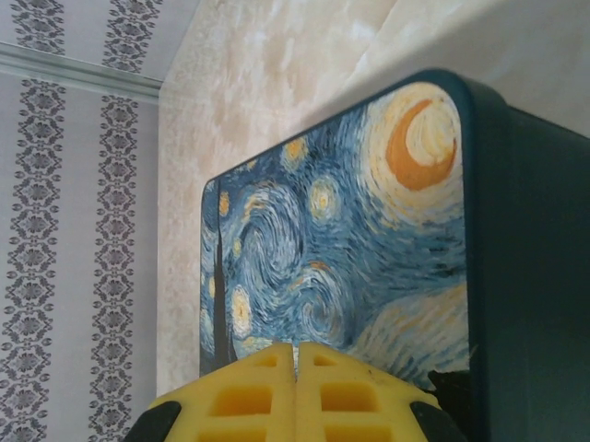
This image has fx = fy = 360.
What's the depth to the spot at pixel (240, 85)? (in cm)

37.0 centimeters

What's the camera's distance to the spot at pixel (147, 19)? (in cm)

59.9 centimeters

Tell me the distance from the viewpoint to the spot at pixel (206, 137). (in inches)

18.0 inches

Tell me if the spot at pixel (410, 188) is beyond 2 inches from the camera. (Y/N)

Y

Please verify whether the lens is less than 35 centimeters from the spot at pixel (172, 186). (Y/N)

N

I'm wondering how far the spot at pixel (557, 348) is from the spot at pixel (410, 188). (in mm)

47 millimeters

